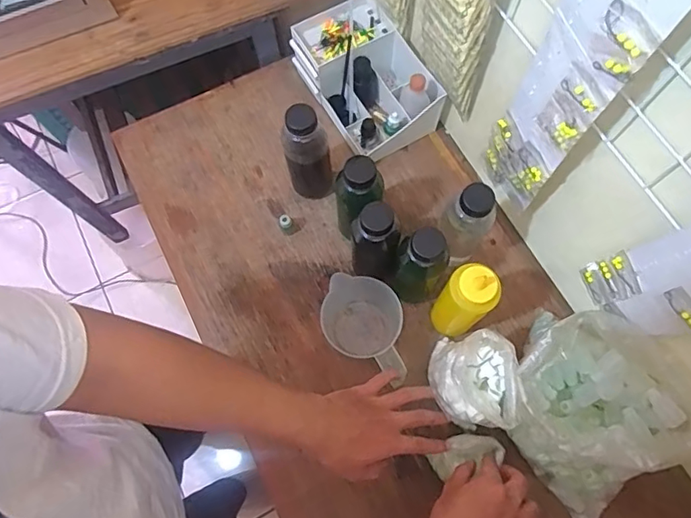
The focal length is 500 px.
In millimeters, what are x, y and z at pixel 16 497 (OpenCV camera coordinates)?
(-200, 145, 317)

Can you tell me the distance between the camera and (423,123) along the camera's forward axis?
0.77 m

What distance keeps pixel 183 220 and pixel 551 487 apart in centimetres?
63.5

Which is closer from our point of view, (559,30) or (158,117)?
(559,30)

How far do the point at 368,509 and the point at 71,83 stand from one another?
0.76m

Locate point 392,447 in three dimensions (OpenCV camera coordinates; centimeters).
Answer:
(5.3, 20.9, 56.9)

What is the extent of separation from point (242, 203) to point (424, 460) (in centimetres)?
46.1

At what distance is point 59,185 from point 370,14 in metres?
0.72

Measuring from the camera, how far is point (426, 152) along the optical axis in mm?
804

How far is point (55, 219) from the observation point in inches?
63.01

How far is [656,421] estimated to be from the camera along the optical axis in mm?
595

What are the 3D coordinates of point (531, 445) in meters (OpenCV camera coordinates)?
(0.216, 0.215, 0.588)

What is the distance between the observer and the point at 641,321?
579mm

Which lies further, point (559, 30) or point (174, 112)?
point (174, 112)

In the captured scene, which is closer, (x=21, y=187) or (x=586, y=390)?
(x=586, y=390)

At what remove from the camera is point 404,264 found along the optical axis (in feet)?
2.04

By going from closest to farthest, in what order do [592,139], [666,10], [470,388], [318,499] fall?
[666,10], [592,139], [470,388], [318,499]

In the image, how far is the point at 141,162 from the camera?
2.680 feet

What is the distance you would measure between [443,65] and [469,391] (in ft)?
1.36

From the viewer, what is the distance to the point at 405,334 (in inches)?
28.54

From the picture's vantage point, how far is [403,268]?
0.63 metres

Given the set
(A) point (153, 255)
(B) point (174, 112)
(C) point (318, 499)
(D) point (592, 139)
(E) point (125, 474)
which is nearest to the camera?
(E) point (125, 474)

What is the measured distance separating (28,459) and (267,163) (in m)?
0.55
